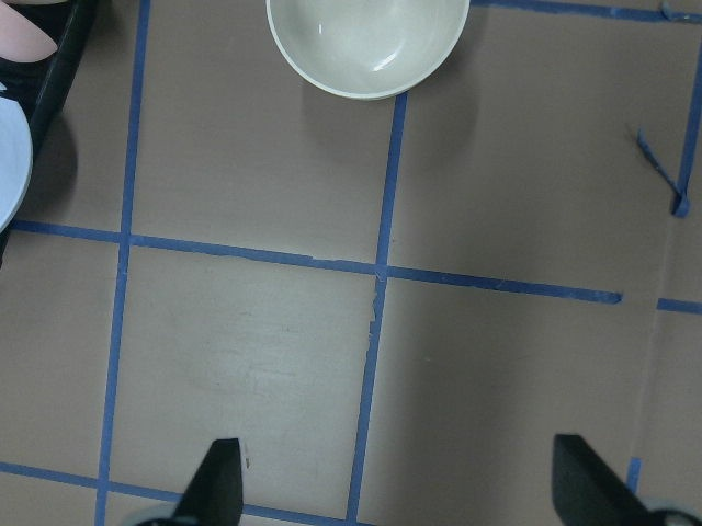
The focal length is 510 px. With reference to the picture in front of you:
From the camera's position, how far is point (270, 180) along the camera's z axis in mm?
458

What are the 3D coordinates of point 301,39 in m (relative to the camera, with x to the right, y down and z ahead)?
(-0.046, -0.185, 0.423)

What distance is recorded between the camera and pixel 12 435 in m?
0.497

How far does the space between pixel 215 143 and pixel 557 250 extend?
31.8 cm

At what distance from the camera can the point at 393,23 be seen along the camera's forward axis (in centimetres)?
43.6

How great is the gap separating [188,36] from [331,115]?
15.0 centimetres

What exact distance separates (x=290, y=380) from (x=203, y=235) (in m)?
0.156

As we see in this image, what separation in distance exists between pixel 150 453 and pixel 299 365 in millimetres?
171

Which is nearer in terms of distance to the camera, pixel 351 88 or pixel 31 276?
pixel 351 88

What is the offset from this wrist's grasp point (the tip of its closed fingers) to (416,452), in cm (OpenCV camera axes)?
(4.3, 11.4, 30.0)

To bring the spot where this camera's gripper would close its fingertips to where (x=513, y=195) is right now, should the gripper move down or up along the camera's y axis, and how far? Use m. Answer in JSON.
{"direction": "up", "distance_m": 0.116}

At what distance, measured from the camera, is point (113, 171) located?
471 millimetres

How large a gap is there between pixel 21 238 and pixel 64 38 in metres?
0.190

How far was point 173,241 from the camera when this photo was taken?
47.0 centimetres

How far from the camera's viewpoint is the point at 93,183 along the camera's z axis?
1.555ft

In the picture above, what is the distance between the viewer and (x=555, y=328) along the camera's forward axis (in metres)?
0.441

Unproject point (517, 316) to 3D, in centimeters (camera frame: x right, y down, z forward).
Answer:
(14.1, 4.7, 44.4)

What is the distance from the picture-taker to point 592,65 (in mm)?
426

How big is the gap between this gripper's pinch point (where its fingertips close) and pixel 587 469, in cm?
5.8

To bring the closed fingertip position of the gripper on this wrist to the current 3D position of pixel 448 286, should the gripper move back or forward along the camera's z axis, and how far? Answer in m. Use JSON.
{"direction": "forward", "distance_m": 0.288}

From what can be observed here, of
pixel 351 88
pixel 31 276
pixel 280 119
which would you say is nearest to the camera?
pixel 351 88

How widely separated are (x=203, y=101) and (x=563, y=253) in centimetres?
34.6

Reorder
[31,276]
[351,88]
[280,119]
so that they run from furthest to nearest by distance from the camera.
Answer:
[31,276] > [280,119] > [351,88]

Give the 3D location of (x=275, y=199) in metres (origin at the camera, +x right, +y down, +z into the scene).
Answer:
(-0.072, -0.056, 0.459)

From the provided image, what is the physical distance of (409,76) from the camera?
41.0 centimetres

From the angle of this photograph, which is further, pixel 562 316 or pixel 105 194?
pixel 105 194
